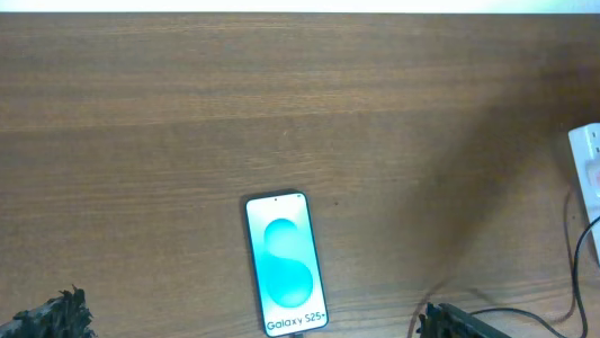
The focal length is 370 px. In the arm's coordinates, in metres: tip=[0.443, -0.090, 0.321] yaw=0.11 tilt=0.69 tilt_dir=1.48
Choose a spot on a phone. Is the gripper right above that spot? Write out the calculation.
Phone: at (287, 270)
Spot straight below the gripper: (212, 281)
Error right in the picture ≈ 0.085 m
Error up in the picture ≈ 0.013 m
Picture right, in the arm's axes = (cos(yaw), sin(yaw)) = (cos(0.11), sin(0.11)) = (0.994, 0.110)
Picture up, in the arm's axes = (-sin(yaw), cos(yaw)) = (-0.110, 0.994)
Move = error right × picture right + error up × picture up = 0.085 × (0.994, 0.110) + 0.013 × (-0.110, 0.994) = (0.083, 0.022) m
Goal = tip + move = (0.443, -0.090) + (0.083, 0.022) = (0.526, -0.068) m
Length of the move = √(0.083² + 0.022²) = 0.086 m
Lined up (within 0.02 m)? 0.086 ≥ 0.02, so no
